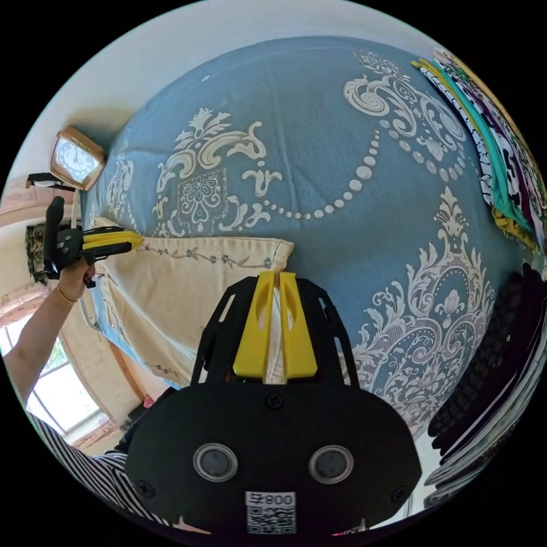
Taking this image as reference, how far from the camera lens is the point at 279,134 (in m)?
0.168

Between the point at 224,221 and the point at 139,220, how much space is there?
262 millimetres

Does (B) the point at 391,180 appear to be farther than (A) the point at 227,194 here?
No

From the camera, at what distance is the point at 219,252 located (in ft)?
0.745

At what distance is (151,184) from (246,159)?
0.779ft

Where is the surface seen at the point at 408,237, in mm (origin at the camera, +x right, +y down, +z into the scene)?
(161, -50, 151)

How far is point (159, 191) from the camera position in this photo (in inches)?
9.63

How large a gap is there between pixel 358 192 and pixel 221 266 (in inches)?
8.33

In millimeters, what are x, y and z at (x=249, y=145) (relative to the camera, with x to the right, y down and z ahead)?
(-39, -191, 182)

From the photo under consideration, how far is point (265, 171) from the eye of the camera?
0.610 feet

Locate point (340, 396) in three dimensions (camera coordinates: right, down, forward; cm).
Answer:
(2.3, 4.2, 4.5)

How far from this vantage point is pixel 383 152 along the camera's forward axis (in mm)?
137

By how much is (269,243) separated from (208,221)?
10.8 cm

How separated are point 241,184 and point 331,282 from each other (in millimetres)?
180

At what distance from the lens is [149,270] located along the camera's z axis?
29.0 centimetres

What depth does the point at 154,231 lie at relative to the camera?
269 mm

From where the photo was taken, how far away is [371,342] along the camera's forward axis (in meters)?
0.187

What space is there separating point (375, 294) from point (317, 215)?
121 millimetres

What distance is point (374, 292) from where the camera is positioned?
17.6 cm

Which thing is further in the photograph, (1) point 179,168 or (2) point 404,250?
(1) point 179,168
